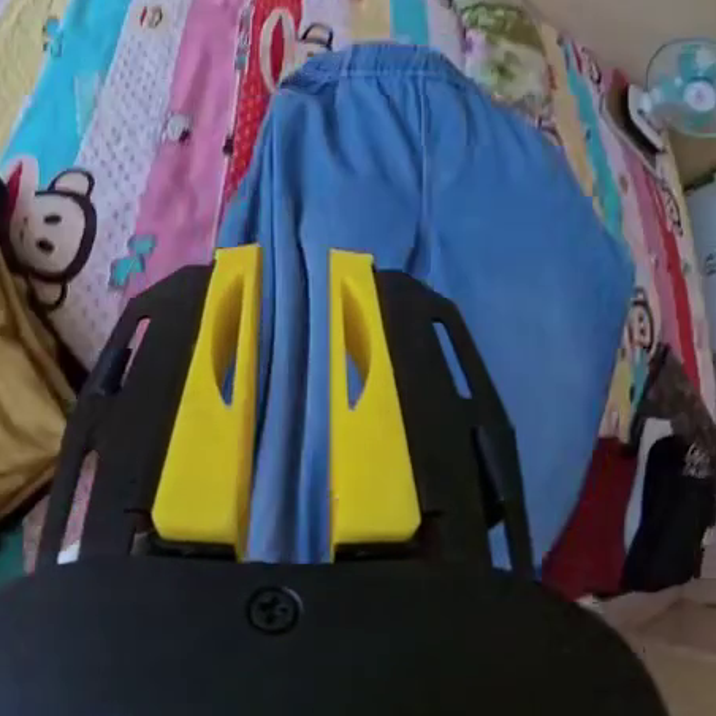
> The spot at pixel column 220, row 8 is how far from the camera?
56.7 centimetres.
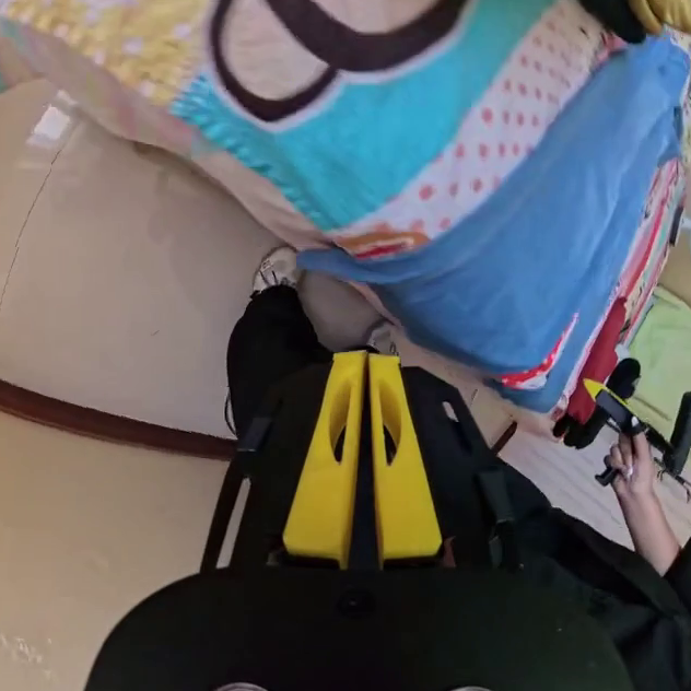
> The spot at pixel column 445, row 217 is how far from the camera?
17.6 centimetres.
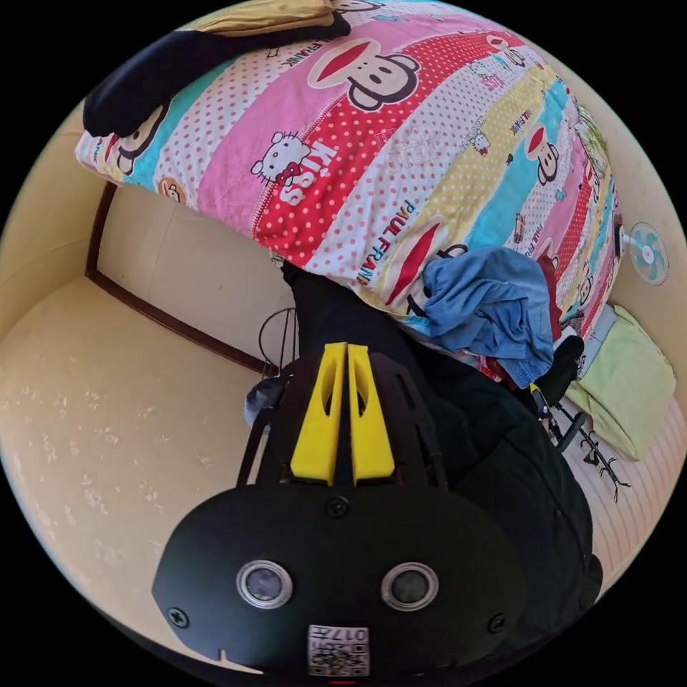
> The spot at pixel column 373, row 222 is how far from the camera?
24.5 centimetres.
